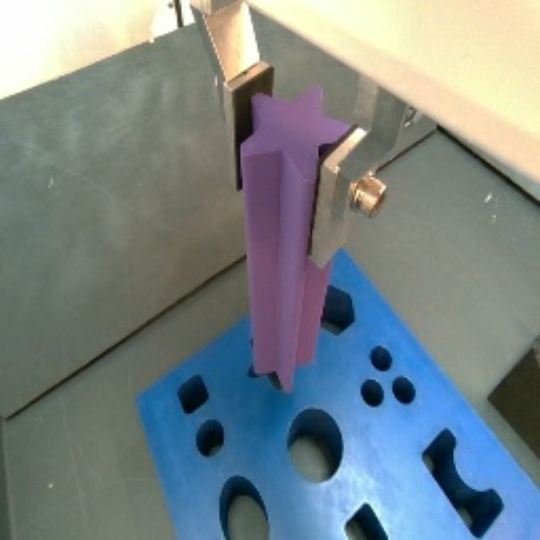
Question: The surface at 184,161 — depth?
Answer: 36.3 centimeters

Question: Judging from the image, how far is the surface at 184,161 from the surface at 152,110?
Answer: 5.0 centimeters

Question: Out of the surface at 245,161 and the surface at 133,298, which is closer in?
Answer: the surface at 245,161

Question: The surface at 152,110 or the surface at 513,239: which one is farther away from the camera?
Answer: the surface at 513,239

